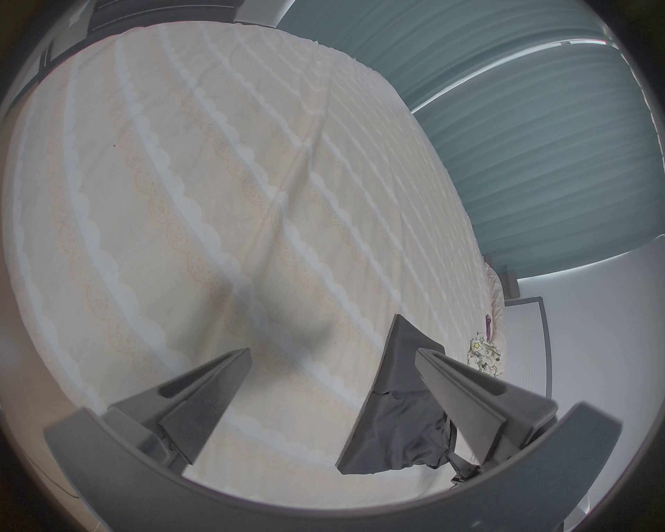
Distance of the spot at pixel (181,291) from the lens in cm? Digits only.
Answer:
10.2
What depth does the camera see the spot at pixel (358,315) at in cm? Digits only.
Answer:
20.5
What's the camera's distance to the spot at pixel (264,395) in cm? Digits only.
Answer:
12.2
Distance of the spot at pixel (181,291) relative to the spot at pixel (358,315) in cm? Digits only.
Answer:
17.5
